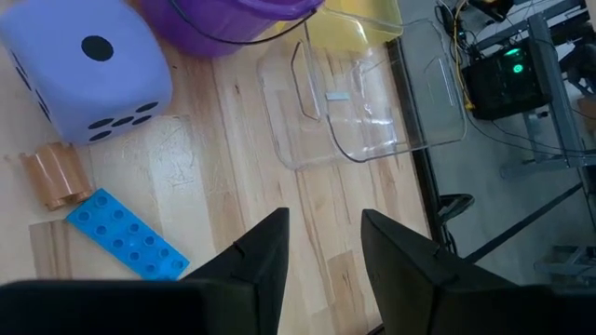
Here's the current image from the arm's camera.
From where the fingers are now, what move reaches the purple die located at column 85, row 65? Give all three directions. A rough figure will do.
left by 6 in, up by 2 in, forward by 4 in
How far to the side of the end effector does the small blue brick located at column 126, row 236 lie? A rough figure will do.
left by 6 in
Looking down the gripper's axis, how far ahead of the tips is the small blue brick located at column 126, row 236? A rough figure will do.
4 in
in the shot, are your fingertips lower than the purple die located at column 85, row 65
yes
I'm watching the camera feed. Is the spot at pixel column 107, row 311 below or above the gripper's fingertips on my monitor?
below
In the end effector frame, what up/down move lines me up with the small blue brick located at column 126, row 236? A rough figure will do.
down by 3 in
